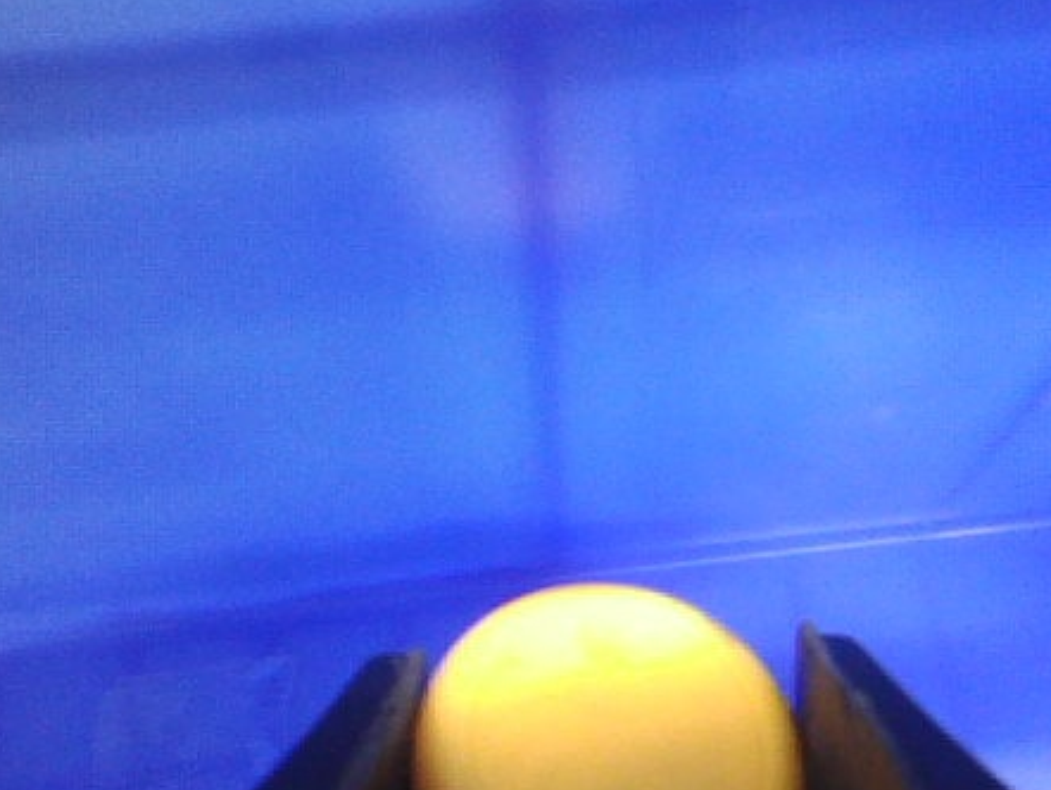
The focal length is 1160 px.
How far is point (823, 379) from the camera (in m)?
0.146
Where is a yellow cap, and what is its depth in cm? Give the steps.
Position in the image: (609, 774)
Edges: (417, 778), (800, 778)
Apparent size = 800 - 417 = 383 px
Real size ≈ 3.4 cm
Distance = focal length · real size / apparent size = 1160 · 3.4 / 383 = 10.3 cm
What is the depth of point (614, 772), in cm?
9.9
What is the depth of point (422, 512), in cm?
17.3
